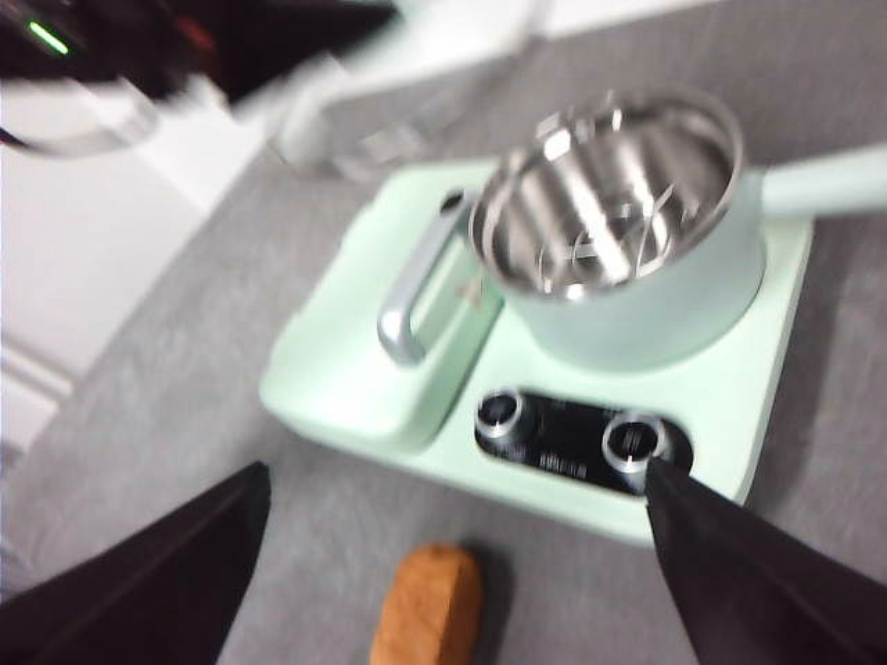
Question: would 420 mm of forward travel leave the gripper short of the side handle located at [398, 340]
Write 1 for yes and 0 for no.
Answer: 0

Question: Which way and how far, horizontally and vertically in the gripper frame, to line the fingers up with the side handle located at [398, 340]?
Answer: Left 37 mm, down 79 mm

